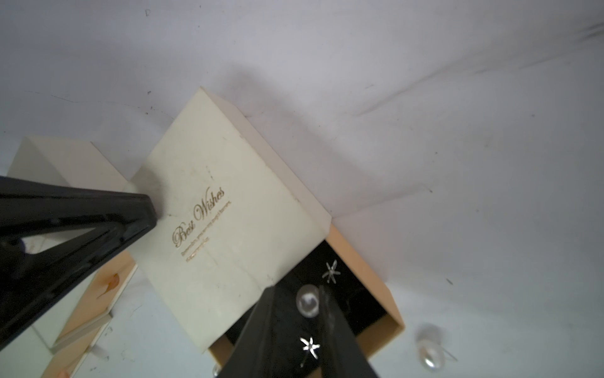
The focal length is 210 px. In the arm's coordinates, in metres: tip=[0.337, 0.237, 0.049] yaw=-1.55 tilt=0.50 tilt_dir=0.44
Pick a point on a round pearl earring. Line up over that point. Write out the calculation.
Round pearl earring: at (307, 300)
Spot straight below the gripper: (302, 288)
Gap right in the image ≈ 0.003 m
Gap up in the image ≈ -0.005 m
Image right, in the arm's axes = (cos(yaw), sin(yaw)) = (cos(-1.55), sin(-1.55)) = (0.021, -1.000)
Image up, in the arm's axes = (-sin(yaw), cos(yaw)) = (1.000, 0.021)
Move = gap right × image right + gap up × image up = 0.003 × (0.021, -1.000) + (-0.005) × (1.000, 0.021) = (-0.005, -0.003) m
Target = tip + move = (0.337, 0.237) + (-0.005, -0.003) = (0.332, 0.234) m
Length of the move = √((-0.005)² + (-0.003)²) = 0.006 m
Lined up already (within 0.02 m)? 0.006 < 0.02, so yes
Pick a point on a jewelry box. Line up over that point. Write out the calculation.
Jewelry box: at (228, 202)
Spot straight below the gripper: (302, 288)
Gap right in the image ≈ -0.035 m
Gap up in the image ≈ 0.041 m
Image right, in the arm's axes = (cos(yaw), sin(yaw)) = (cos(-1.55), sin(-1.55)) = (0.021, -1.000)
Image up, in the arm's axes = (-sin(yaw), cos(yaw)) = (1.000, 0.021)
Move = gap right × image right + gap up × image up = -0.035 × (0.021, -1.000) + 0.041 × (1.000, 0.021) = (0.040, 0.036) m
Target = tip + move = (0.337, 0.237) + (0.040, 0.036) = (0.377, 0.273) m
Length of the move = √(0.040² + 0.036²) = 0.054 m
Lined up already (within 0.02 m)? 0.054 ≥ 0.02, so no
